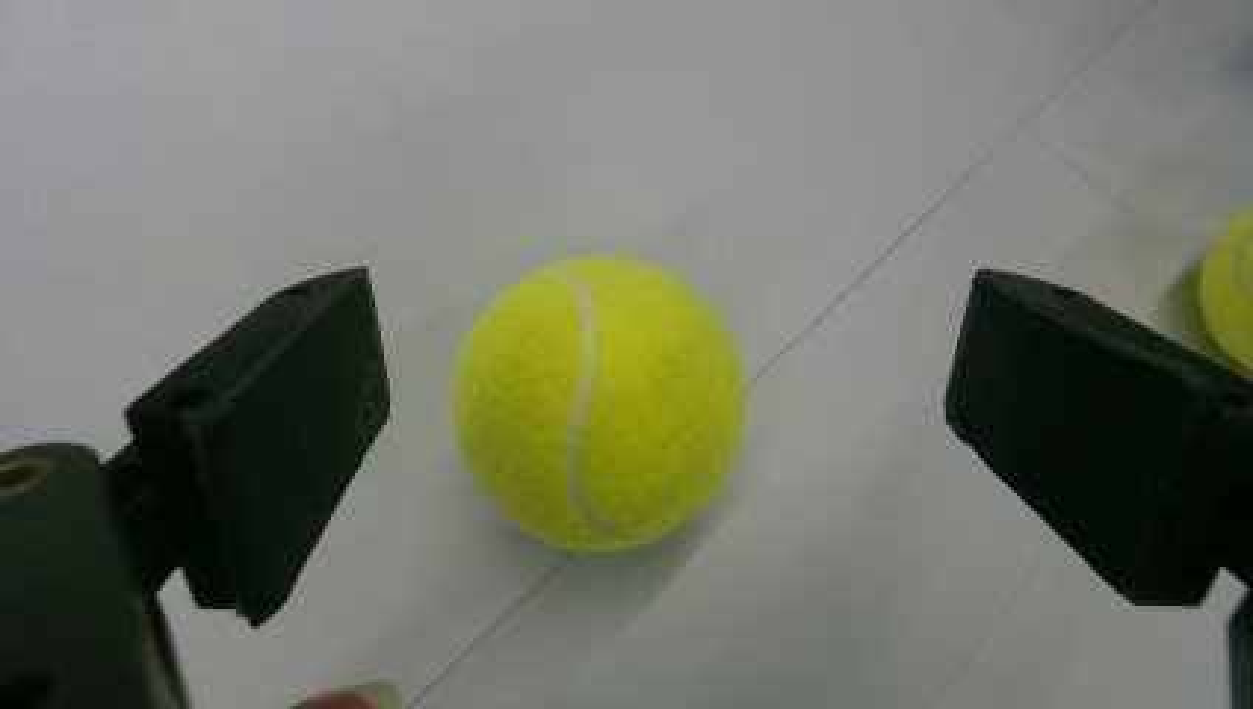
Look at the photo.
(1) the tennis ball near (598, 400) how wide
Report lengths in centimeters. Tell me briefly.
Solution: roughly 6.1 cm
